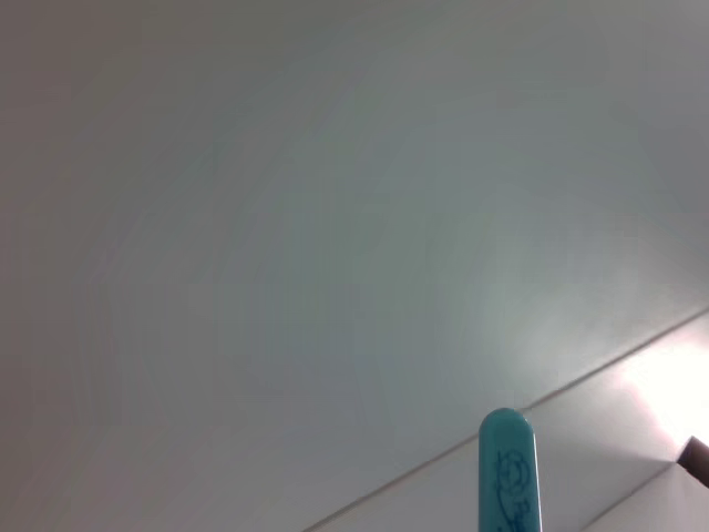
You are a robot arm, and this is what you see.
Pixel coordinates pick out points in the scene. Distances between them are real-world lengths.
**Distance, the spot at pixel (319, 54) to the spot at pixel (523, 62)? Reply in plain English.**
Around 0.13 m.

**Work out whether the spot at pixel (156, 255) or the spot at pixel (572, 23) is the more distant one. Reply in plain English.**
It's the spot at pixel (572, 23).

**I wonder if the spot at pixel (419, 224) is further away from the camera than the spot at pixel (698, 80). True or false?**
false

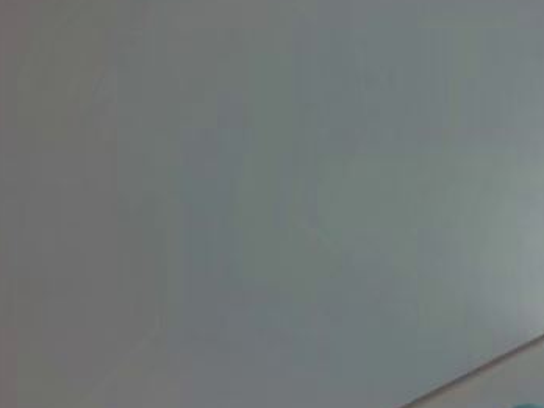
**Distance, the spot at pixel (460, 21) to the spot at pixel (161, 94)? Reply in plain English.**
Around 0.14 m.

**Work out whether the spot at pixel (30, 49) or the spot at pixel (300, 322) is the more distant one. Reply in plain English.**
It's the spot at pixel (300, 322).

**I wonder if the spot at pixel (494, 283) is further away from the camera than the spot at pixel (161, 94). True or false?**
true

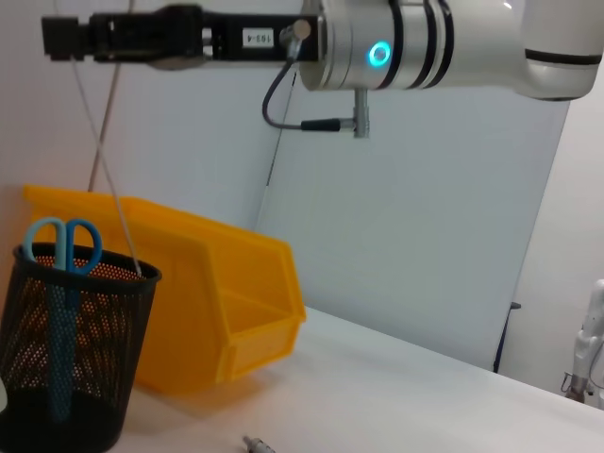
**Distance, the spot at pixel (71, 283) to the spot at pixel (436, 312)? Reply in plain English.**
Around 0.62 m.

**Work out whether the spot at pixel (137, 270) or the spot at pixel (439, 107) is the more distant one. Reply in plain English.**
It's the spot at pixel (439, 107).

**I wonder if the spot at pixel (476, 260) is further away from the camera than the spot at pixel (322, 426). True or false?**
true

